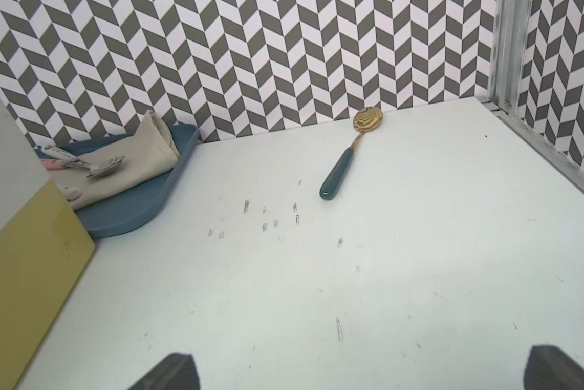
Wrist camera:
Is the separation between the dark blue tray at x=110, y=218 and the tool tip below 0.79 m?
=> yes
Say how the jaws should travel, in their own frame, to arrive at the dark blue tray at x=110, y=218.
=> left by 0.236 m, then down by 0.114 m, then forward by 0.227 m
